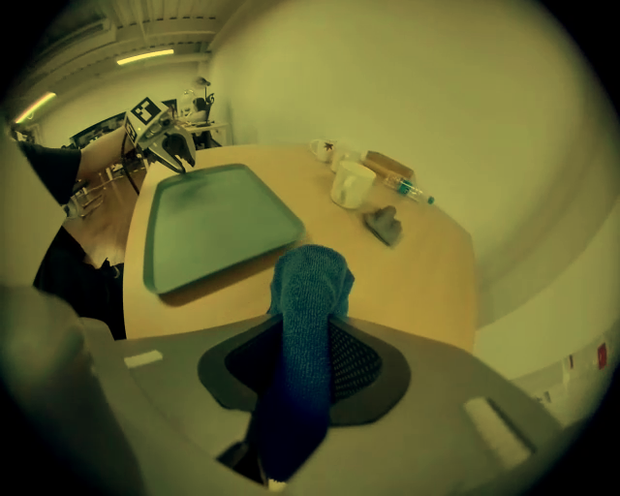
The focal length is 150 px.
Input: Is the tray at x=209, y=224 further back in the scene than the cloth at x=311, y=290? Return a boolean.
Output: true
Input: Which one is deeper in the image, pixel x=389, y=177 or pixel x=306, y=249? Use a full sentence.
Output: From the camera's viewpoint, the farther of pixel x=306, y=249 and pixel x=389, y=177 is pixel x=389, y=177.
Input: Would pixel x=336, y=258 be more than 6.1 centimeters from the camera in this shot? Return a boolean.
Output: true
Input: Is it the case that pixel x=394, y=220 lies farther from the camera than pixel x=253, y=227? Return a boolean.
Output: true
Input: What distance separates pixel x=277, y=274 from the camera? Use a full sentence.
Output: In this image, the depth of pixel x=277, y=274 is roughly 12.4 centimeters.
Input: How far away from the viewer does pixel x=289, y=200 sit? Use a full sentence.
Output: The distance from the camera to pixel x=289, y=200 comes out to 30.1 centimeters.
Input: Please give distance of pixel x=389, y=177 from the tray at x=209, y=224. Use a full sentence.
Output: Measured point to point, pixel x=389, y=177 and the tray at x=209, y=224 are 62.1 centimeters apart.
